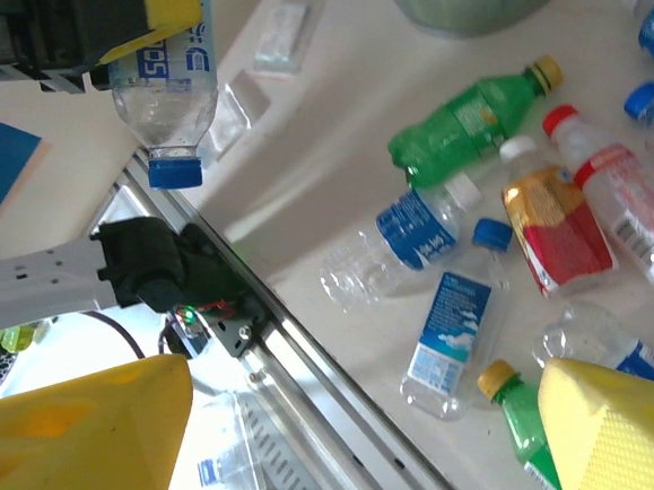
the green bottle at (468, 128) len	16 cm
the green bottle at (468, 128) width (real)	5 cm
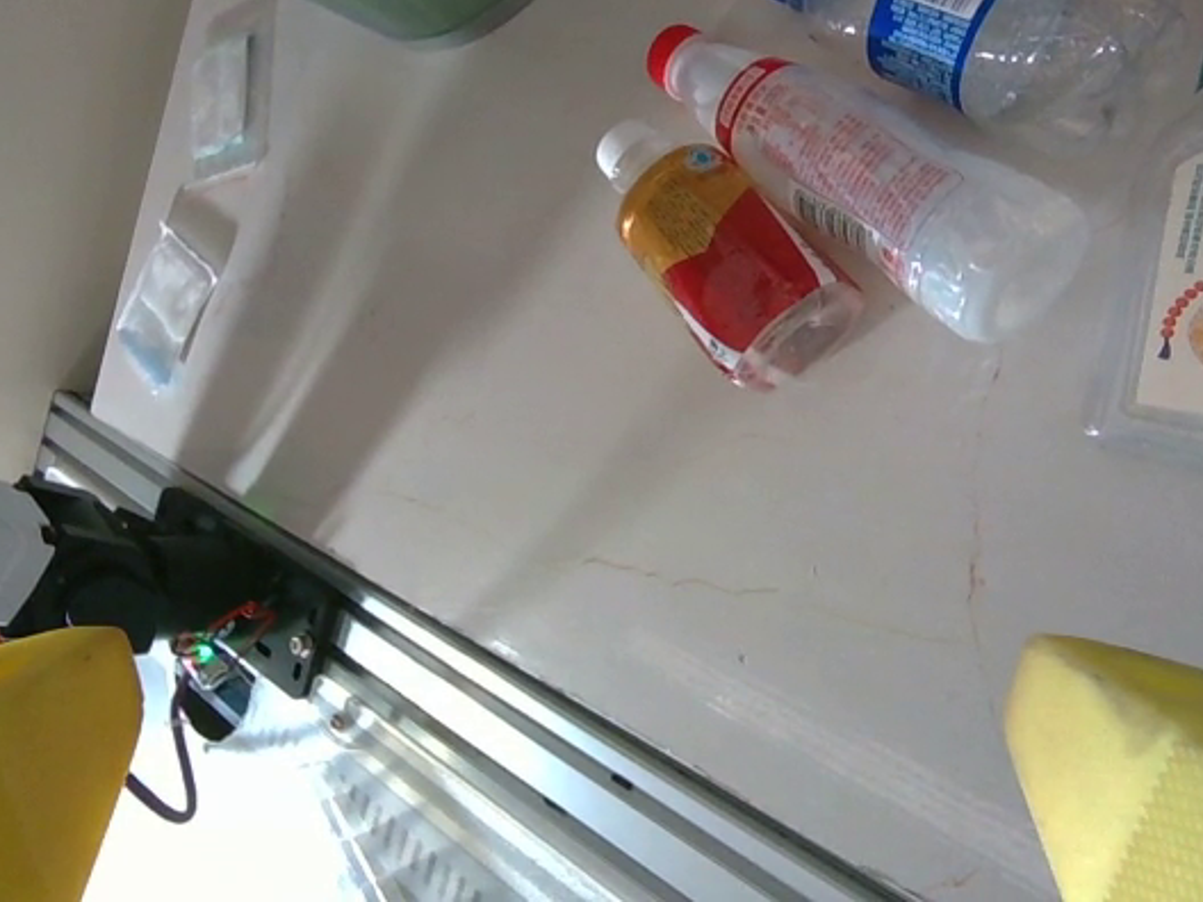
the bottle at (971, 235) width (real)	5 cm
